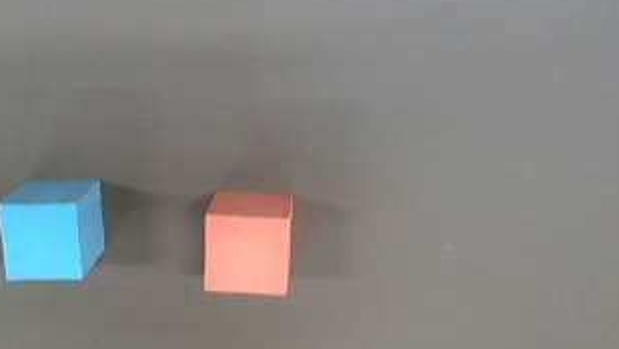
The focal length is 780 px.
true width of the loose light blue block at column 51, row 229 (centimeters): 7.8
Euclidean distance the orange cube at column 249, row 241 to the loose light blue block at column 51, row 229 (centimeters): 14.5
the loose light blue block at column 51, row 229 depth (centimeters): 56.3
